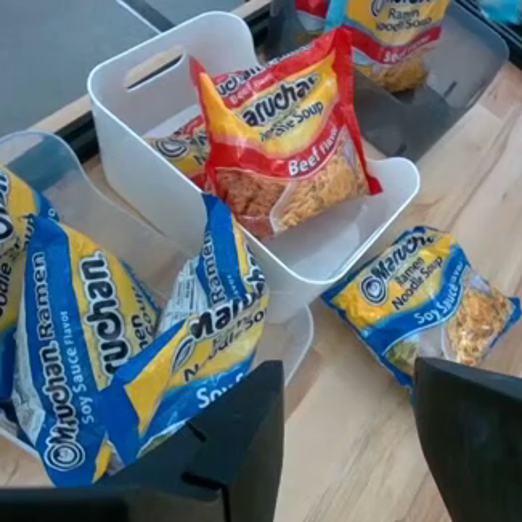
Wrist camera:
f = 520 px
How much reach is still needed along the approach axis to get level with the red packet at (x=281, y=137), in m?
I'd say 0.241 m.
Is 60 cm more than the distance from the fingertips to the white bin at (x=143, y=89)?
Yes.
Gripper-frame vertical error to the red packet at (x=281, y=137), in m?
It's 0.037 m up in the gripper's frame.
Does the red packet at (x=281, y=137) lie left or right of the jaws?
My answer: left.
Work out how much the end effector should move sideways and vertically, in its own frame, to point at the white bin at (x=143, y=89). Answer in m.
It's 0.118 m left and 0.066 m up.
